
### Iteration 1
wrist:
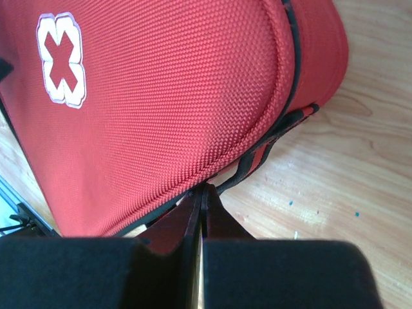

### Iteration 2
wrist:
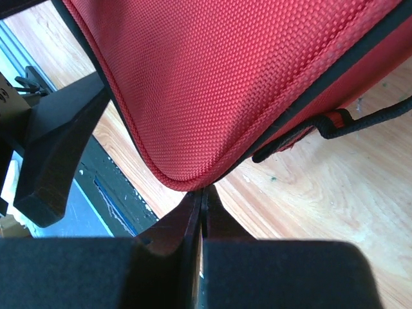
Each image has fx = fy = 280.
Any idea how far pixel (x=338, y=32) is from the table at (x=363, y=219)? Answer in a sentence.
The table at (x=363, y=219) lies at a distance from pixel (x=338, y=32) of about 0.133 meters.

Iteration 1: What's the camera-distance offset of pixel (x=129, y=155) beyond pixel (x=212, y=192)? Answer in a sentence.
The camera's distance to pixel (x=129, y=155) is greater than its distance to pixel (x=212, y=192) by 0.024 meters.

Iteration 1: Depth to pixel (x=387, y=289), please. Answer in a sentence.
The distance from the camera to pixel (x=387, y=289) is 0.177 meters.

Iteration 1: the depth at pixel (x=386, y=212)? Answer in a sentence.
Pixel (x=386, y=212) sits 0.167 meters from the camera.

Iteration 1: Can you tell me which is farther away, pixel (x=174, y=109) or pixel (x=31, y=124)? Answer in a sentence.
Between pixel (x=31, y=124) and pixel (x=174, y=109), the one that lies farther from the camera is pixel (x=31, y=124).

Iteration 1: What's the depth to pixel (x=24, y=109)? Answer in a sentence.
Along the camera's viewing axis, pixel (x=24, y=109) is 0.227 meters out.

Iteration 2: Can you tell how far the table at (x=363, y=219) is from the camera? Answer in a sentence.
From the lens, the table at (x=363, y=219) is about 0.172 meters away.

